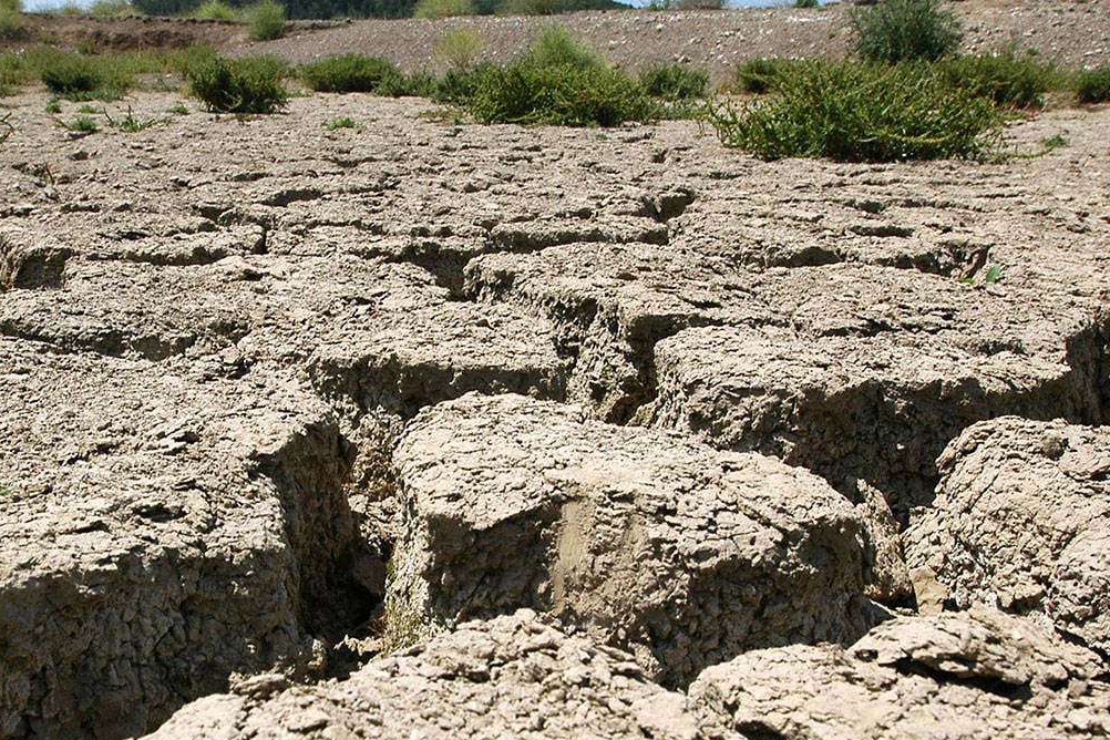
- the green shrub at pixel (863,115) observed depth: 385.5 centimetres
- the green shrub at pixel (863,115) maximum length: 75.0 centimetres
